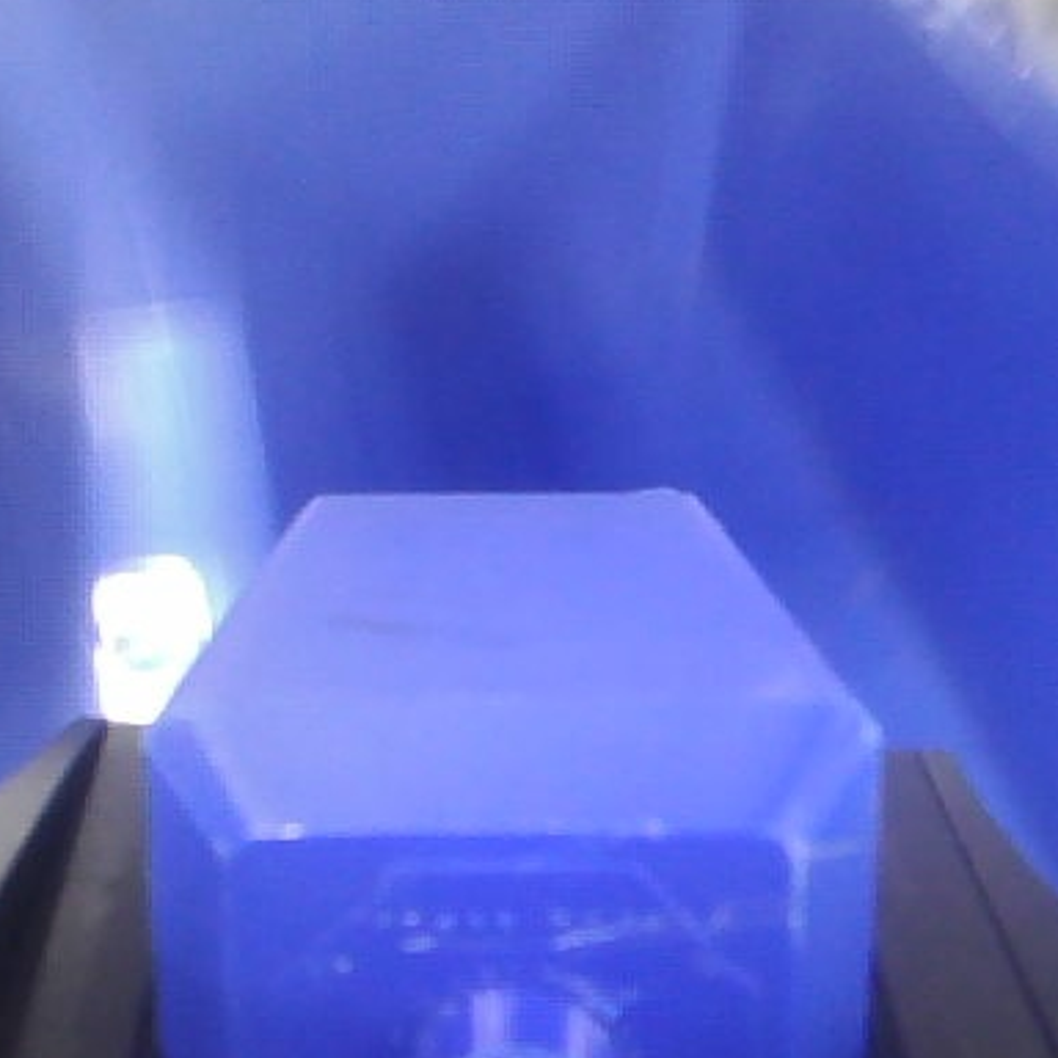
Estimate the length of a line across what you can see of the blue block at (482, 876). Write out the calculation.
True size ≈ 4.2 cm
Opposite edges: (155, 876), (872, 876)
Apparent size = 872 - 155 = 717 px
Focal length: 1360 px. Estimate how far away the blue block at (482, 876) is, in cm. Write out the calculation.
Distance = focal length · true size / apparent size = 1360 · 4.2 / 717 = 8.0 cm
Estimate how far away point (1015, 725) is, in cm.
37.1
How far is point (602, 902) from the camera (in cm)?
7.5
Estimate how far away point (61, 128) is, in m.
0.45
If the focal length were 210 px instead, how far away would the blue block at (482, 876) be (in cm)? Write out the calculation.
Distance = focal length · true size / apparent size = 210 · 4.2 / 717 = 1.2 cm
